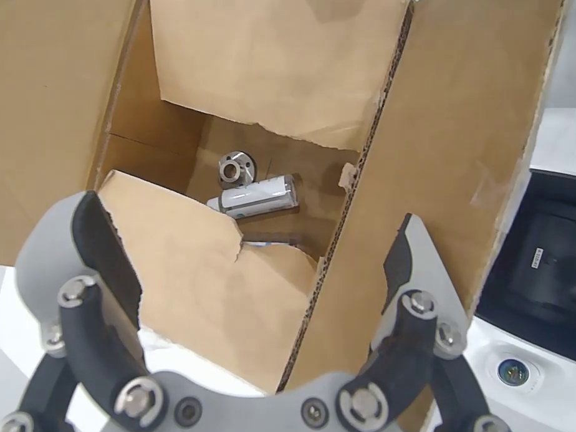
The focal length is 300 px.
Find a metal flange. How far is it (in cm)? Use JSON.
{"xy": [236, 166], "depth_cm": 39.0}
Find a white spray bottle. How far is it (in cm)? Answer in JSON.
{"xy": [258, 195], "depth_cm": 35.9}
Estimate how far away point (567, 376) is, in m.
0.46
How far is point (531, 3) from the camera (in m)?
0.10
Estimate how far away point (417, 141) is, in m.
0.15
